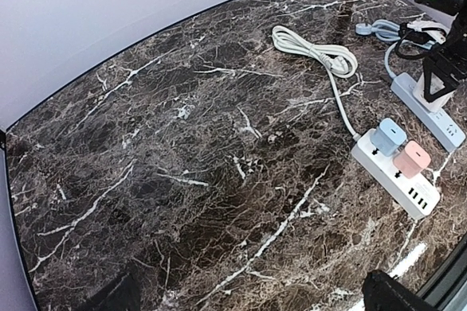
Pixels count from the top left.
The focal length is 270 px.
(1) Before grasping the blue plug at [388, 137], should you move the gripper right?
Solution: yes
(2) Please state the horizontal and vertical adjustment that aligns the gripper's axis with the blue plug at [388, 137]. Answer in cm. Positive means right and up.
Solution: [19.0, -4.2]
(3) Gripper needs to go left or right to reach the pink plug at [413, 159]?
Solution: right
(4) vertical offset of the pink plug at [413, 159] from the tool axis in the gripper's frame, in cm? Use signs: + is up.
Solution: -6.2
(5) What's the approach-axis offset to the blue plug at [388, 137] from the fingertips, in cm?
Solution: 26.1
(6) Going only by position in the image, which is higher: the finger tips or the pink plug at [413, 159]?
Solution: the pink plug at [413, 159]
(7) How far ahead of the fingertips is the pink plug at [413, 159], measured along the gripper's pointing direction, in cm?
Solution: 23.0
